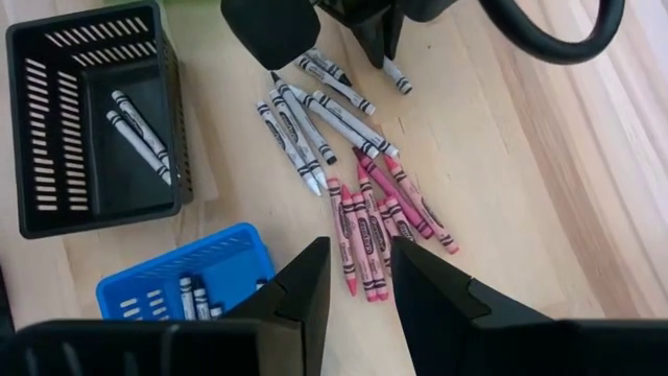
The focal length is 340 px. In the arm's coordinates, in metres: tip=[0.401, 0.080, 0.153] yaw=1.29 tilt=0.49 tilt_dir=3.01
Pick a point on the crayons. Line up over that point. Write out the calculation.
Crayons: pixel (365, 195)
Going straight down, the gripper lands at: (360, 239)
Offset right in the picture ≈ 0.004 m
Offset up in the picture ≈ 0.033 m
Picture right, in the arm's axes = (cos(yaw), sin(yaw)) = (cos(1.29), sin(1.29)) = (0.277, 0.961)
Picture up, in the arm's axes = (-sin(yaw), cos(yaw)) = (-0.961, 0.277)
Move = offset right × picture right + offset up × picture up = 0.004 × (0.277, 0.961) + 0.033 × (-0.961, 0.277) = (-0.031, 0.013) m
New position = tip + move = (0.401, 0.080) + (-0.031, 0.013) = (0.370, 0.093) m
Distance to move = √((-0.031)² + 0.013²) = 0.034 m
Lined up to begin with (within 0.02 m)? 0.034 ≥ 0.02, so no
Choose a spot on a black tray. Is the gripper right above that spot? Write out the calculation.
Black tray: pixel (63, 198)
Going straight down, the gripper lands at: (360, 239)
Offset right in the picture ≈ -0.226 m
Offset up in the picture ≈ 0.030 m
Picture right, in the arm's axes = (cos(yaw), sin(yaw)) = (cos(1.29), sin(1.29)) = (0.277, 0.961)
Picture up, in the arm's axes = (-sin(yaw), cos(yaw)) = (-0.961, 0.277)
Move = offset right × picture right + offset up × picture up = -0.226 × (0.277, 0.961) + 0.030 × (-0.961, 0.277) = (-0.091, -0.209) m
New position = tip + move = (0.401, 0.080) + (-0.091, -0.209) = (0.310, -0.129) m
Distance to move = √((-0.091)² + (-0.209)²) = 0.228 m
Lined up (within 0.02 m)? 0.228 ≥ 0.02, so no
